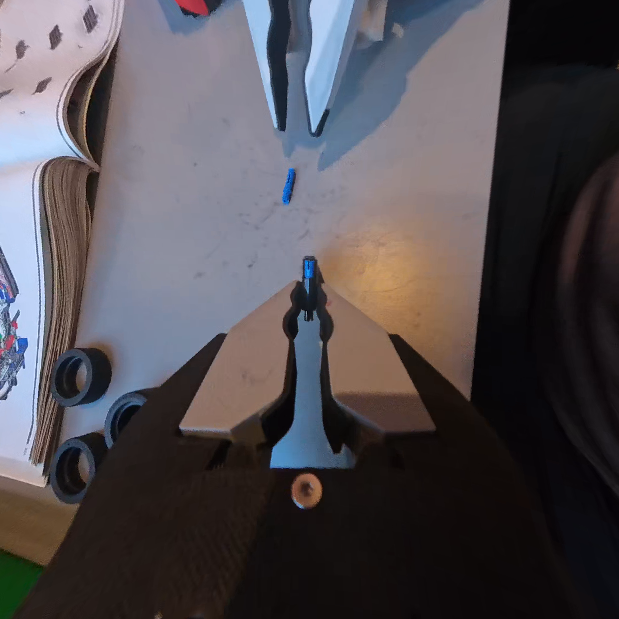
**Question:** Seen from the camera, which is farther off, the thick open instruction book at (40, 234) or the thin black beam at (309, 288)?
**Answer:** The thick open instruction book.

**Question:** The spot at (299, 97) — depth?
**Answer:** Around 195 millimeters.

**Question:** For my depth test, please say which of the spot at (520, 26) and the spot at (388, 526) is the farther object.
**Answer:** The spot at (520, 26).

**Question:** Depth reading at the spot at (366, 124)?
**Answer:** Around 178 millimeters.

